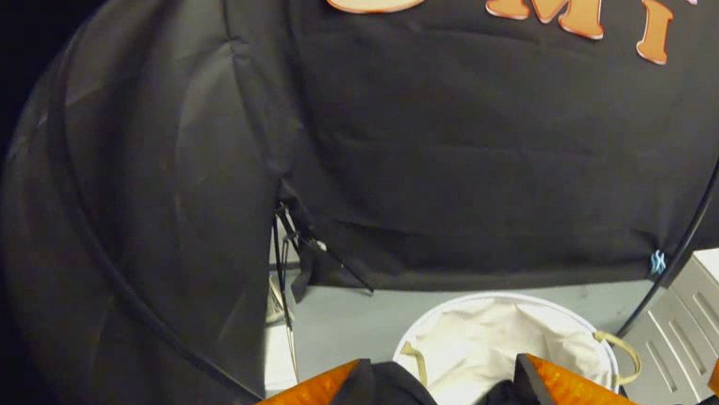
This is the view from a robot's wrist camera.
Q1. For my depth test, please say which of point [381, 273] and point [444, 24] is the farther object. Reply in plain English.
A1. Point [381, 273] is more distant.

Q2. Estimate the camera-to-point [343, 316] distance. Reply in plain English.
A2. It's 104.2 cm away.

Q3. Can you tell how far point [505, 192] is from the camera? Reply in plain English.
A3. It's roughly 83.7 cm from the lens.

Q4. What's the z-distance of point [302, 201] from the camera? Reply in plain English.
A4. I'd say 95.4 cm.

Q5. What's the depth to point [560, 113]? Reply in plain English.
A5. Depth: 64.9 cm.

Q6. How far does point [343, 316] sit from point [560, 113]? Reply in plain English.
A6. About 105.3 cm apart.

